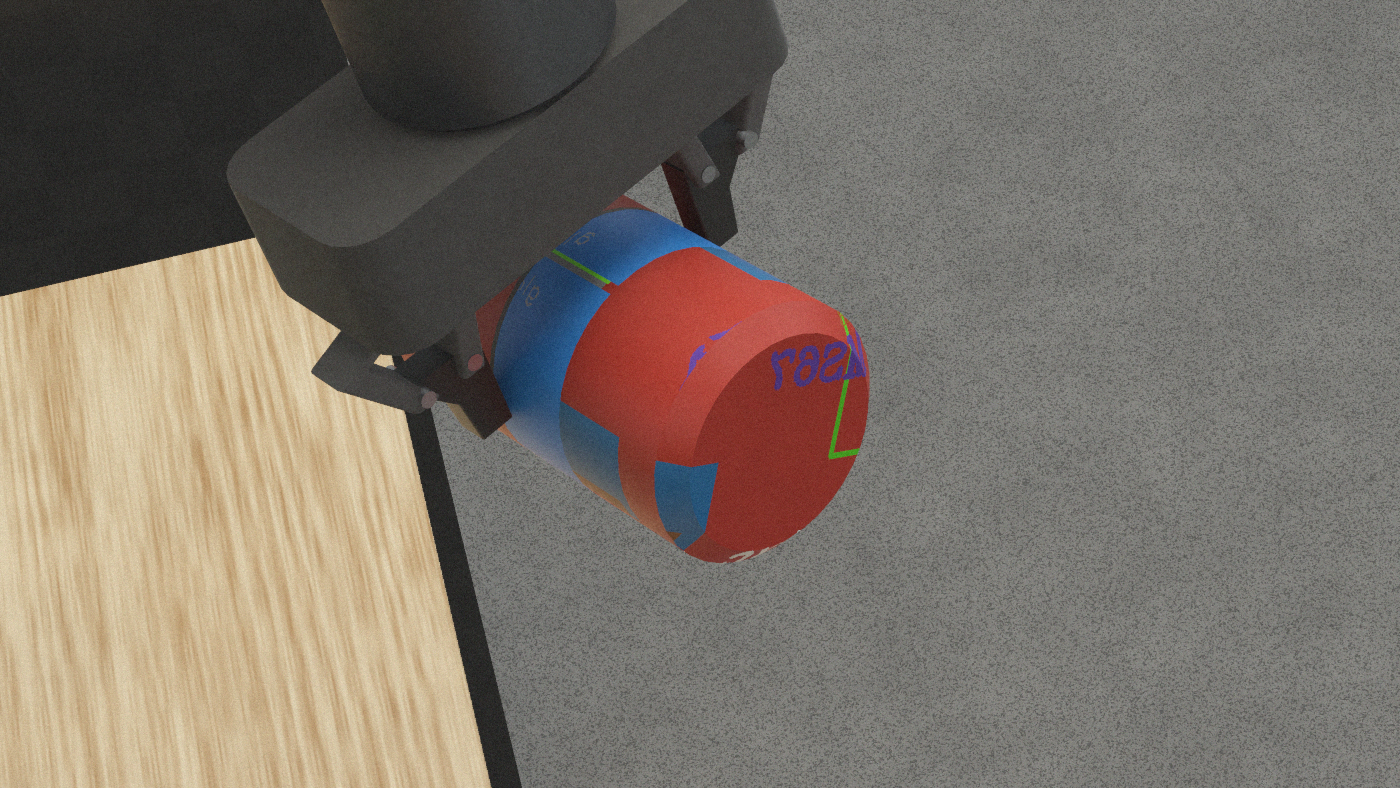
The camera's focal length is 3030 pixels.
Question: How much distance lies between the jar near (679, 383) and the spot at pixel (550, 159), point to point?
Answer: 6 centimetres

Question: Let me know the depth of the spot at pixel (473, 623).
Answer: 165 centimetres

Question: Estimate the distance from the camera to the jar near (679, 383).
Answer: 71 centimetres

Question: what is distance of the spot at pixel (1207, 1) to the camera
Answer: 222 centimetres

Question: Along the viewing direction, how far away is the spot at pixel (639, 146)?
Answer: 72 centimetres

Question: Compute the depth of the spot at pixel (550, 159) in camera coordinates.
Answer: 70 centimetres

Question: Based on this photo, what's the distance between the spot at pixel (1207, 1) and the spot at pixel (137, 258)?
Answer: 107 centimetres

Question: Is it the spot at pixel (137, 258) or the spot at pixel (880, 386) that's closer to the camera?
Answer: the spot at pixel (137, 258)

